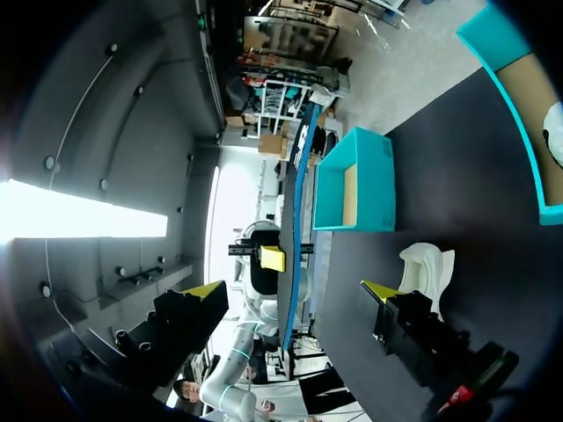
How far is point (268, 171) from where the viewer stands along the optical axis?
4.855m

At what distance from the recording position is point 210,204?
4630 mm

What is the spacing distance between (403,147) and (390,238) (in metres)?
0.276

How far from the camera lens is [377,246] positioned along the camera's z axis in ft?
1.814

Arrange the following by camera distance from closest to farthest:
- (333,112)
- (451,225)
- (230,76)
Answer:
(451,225) → (230,76) → (333,112)

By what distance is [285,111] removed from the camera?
3.544 m

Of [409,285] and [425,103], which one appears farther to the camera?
[425,103]

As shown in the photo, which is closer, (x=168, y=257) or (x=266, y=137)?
(x=266, y=137)

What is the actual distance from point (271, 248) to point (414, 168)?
0.429 metres

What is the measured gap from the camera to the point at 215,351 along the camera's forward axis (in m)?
4.227

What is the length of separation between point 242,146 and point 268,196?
1904mm

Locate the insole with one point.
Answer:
(425, 272)

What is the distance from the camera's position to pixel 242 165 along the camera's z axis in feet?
15.976

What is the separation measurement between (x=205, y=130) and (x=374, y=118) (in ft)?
14.122

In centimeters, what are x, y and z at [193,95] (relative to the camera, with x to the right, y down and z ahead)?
(-205.0, -249.2, 278.4)

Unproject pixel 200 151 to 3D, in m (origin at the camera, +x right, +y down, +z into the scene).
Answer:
(-2.700, -1.874, 4.614)

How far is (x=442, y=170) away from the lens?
0.312 metres

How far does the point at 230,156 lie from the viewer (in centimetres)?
484.7
